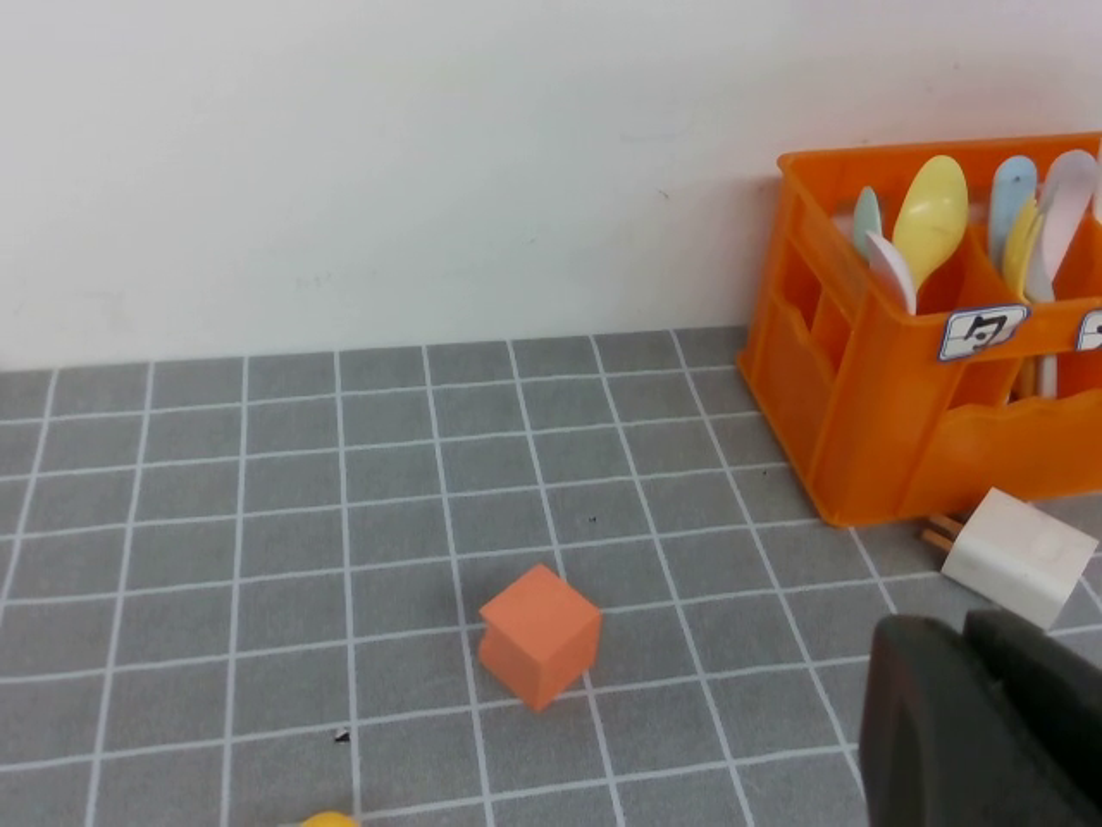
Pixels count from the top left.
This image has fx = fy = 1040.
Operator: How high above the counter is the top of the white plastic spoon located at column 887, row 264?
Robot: around 16.1 cm
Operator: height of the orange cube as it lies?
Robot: around 3.7 cm
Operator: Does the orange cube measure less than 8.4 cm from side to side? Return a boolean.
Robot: true
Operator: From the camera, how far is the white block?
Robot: around 48.4 cm
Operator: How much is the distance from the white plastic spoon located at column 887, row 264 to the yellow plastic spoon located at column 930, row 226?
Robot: around 7.4 cm
